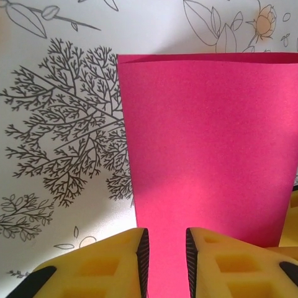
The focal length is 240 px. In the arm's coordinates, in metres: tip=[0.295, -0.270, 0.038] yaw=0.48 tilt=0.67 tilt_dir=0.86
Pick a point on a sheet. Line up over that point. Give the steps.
Sheet: at (217, 143)
Where the gripper would land: (138, 215)
Gap right in the picture ~ 0.031 m
Gap up in the picture ~ 0.033 m
Picture right, in the arm's axes = (cos(yaw), sin(yaw)) = (cos(0.48), sin(0.48)) = (0.887, 0.462)
Picture up, in the arm's axes = (-sin(yaw), cos(yaw)) = (-0.462, 0.887)
Move = gap right * picture right + gap up * picture up = 0.031 * (0.887, 0.462) + 0.033 * (-0.462, 0.887) = (0.012, 0.044) m
Goal = tip + move = (0.295, -0.270) + (0.012, 0.044) = (0.307, -0.226) m
Length of the move = sqrt(0.012**2 + 0.044**2) = 0.046 m
Lined up before the move (within 0.02 m)? 0.046 >= 0.02, so no
